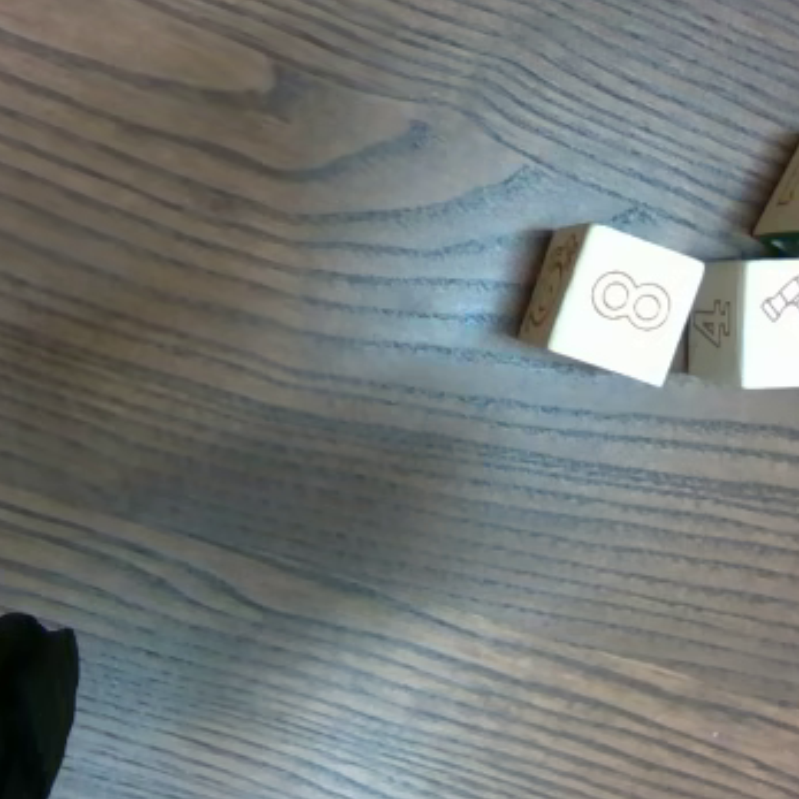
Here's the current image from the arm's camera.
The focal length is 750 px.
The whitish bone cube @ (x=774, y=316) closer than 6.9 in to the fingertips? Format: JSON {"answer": true}
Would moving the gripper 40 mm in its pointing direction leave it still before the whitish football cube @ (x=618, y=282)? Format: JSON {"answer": true}
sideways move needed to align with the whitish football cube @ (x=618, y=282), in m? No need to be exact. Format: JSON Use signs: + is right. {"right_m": 0.05}
